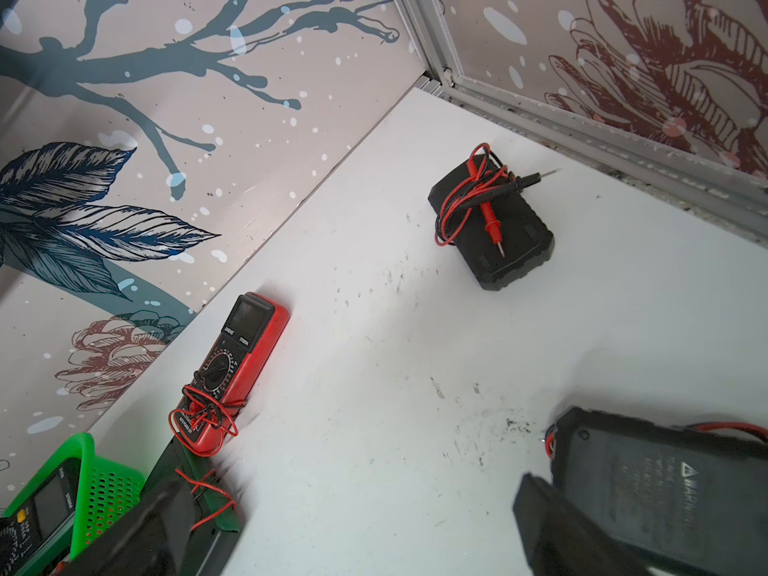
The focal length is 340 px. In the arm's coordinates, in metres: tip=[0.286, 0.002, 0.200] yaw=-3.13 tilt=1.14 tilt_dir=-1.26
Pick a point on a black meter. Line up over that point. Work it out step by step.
Black meter: at (703, 498)
Going straight down, the gripper lands at: (508, 523)
Offset right in the image ~ 0.098 m
Offset up in the image ~ 0.006 m
Image right, in the arm's axes = (cos(yaw), sin(yaw)) = (cos(-3.13), sin(-3.13)) = (-1.000, -0.012)
Image up, in the arm's axes = (-sin(yaw), cos(yaw)) = (0.012, -1.000)
Move = offset right * image right + offset up * image up = 0.098 * (-1.000, -0.012) + 0.006 * (0.012, -1.000) = (-0.098, -0.007) m
New position = tip + move = (0.286, 0.002) + (-0.098, -0.007) = (0.188, -0.005) m
Length of the move = sqrt((-0.098)**2 + (-0.007)**2) = 0.098 m
Already lined up (within 0.02 m)? 0.098 >= 0.02, so no
